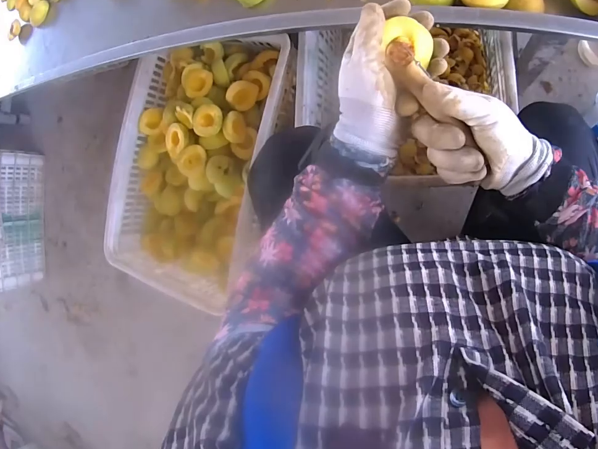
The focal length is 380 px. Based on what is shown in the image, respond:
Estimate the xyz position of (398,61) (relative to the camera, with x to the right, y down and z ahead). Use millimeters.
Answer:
(83, -143, 304)

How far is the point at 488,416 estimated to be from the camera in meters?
0.181

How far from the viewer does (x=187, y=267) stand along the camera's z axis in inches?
31.78

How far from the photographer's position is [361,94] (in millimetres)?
301

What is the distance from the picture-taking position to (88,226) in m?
1.185

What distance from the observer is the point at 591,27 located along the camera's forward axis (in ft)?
0.903

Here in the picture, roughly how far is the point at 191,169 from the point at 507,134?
56.7 centimetres

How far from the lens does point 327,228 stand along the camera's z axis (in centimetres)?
34.1

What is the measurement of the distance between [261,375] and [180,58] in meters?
0.695

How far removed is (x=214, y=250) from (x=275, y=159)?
35.3 centimetres

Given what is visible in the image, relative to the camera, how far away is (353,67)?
0.296 meters

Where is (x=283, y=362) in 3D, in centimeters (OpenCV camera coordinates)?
(-1.3, 9.5, 25.2)

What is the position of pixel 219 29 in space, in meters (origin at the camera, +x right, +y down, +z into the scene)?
(-0.110, -0.244, 0.434)

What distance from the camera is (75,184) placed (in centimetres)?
117.3

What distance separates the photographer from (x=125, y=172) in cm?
76.0
